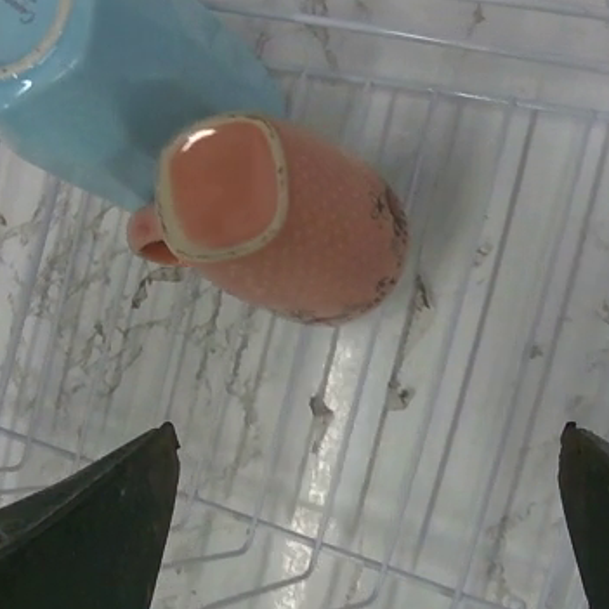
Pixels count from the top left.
Let me know the depth of the blue cup.
Measured from the camera, the blue cup is 18.4 centimetres away.
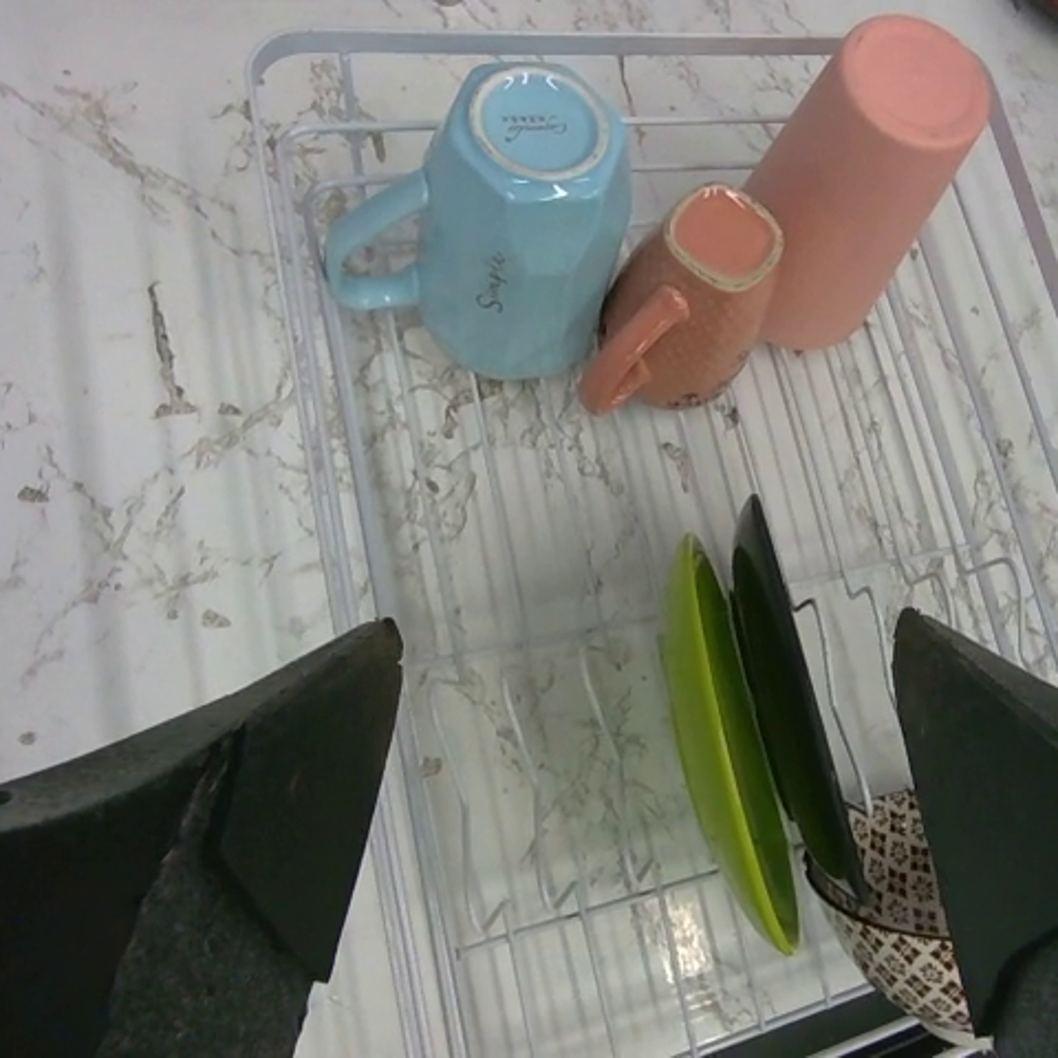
Let me know the depth of the light blue cup.
Measured from the camera, the light blue cup is 28.3 centimetres away.
